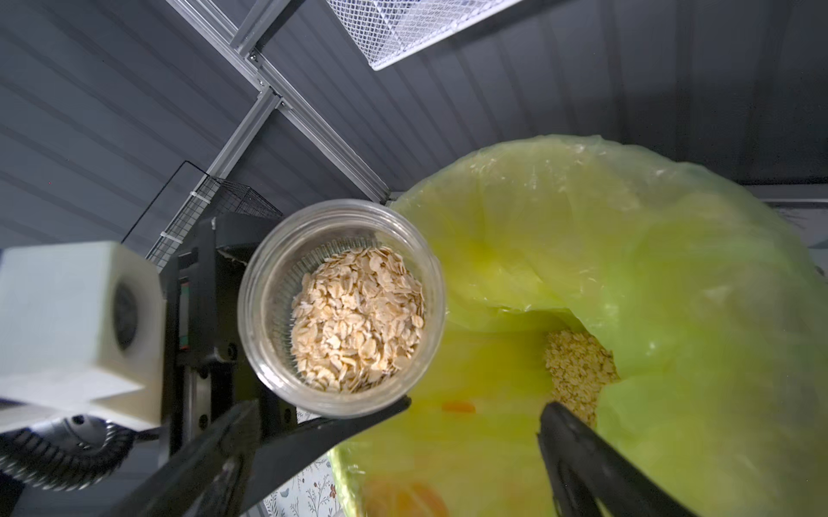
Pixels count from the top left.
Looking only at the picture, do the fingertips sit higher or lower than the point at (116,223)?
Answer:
In the picture, the fingertips appear lower than the point at (116,223).
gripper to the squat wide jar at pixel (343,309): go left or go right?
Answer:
left
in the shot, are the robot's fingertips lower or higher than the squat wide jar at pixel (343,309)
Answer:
The robot's fingertips are lower in the shot.
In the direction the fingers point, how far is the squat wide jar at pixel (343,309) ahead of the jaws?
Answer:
About 1.6 inches, forward only.
